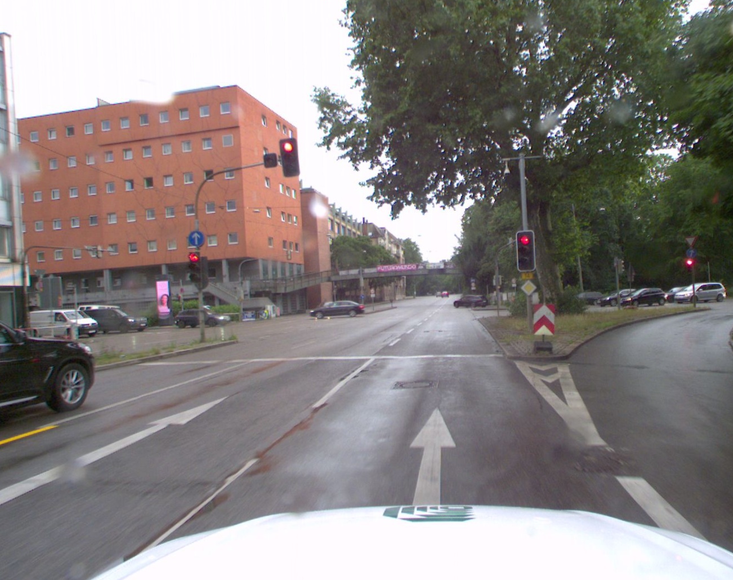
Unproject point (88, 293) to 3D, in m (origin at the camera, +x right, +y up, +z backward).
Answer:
(-36.45, -0.53, -77.05)

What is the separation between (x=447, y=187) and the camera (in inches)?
1382

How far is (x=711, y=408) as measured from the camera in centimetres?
711

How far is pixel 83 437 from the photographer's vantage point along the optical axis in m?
6.76

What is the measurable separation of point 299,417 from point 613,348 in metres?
10.7

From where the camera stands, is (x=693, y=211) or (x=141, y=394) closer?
(x=141, y=394)

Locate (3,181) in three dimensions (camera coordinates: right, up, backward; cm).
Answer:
(-2159, 639, -3550)

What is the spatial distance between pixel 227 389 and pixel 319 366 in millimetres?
3089

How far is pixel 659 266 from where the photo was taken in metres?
70.3

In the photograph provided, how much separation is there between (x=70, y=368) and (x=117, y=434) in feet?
7.46

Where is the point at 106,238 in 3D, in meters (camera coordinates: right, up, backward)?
(-32.60, 6.41, -73.48)

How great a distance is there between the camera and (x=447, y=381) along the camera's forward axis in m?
9.49

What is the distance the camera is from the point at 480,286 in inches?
2748

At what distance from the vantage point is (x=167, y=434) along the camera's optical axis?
6595 mm

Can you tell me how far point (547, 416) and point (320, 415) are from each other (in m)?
2.94

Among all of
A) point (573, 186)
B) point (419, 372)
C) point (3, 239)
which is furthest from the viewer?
point (3, 239)

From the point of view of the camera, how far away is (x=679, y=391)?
849cm

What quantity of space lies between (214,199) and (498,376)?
63853 mm

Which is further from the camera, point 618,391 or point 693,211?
point 693,211

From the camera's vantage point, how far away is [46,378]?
806 centimetres

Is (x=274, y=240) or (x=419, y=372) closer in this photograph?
(x=419, y=372)

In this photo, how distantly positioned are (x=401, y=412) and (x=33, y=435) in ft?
14.4

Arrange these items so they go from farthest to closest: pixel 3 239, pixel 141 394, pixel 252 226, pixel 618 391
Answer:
pixel 252 226 > pixel 3 239 > pixel 141 394 > pixel 618 391
